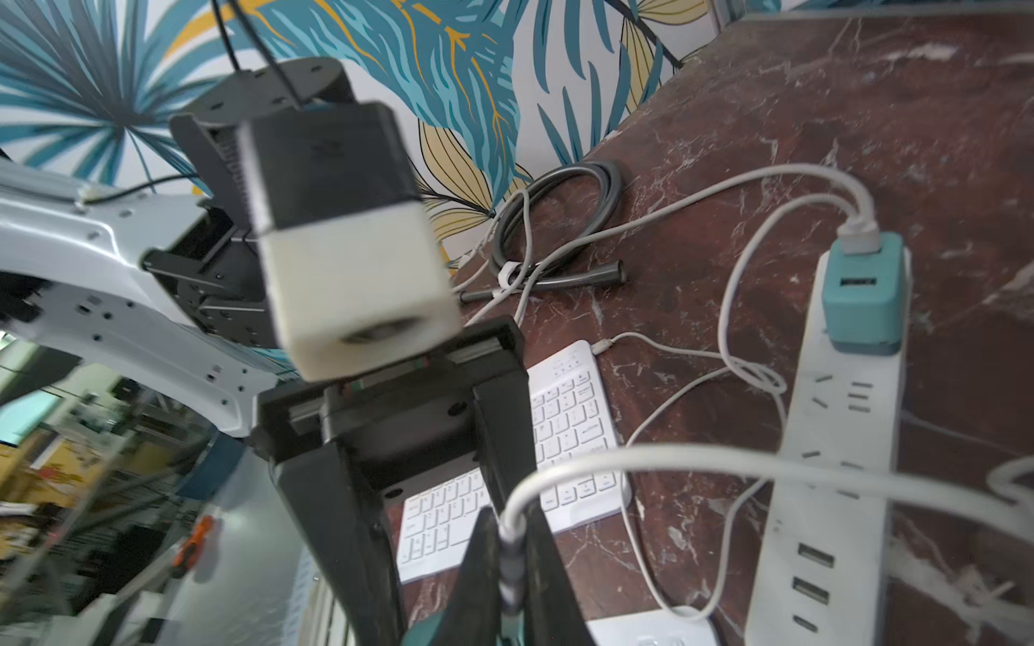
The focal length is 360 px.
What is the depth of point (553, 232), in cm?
51.4
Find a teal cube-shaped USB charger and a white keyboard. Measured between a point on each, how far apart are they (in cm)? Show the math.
Teal cube-shaped USB charger: pixel (863, 290), depth ≈ 16.9 cm
White keyboard: pixel (572, 420), depth ≈ 31.4 cm
Gap across the image ≈ 14.5 cm
Depth gap = 31.4 - 16.9 = 14.5 cm
Total distance = √(gap across the image² + depth gap²) = √(14.5² + 14.5²) = 20.5 cm
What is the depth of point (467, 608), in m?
0.06
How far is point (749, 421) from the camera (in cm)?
23.3
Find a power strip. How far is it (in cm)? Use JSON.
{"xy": [816, 599], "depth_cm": 15.9}
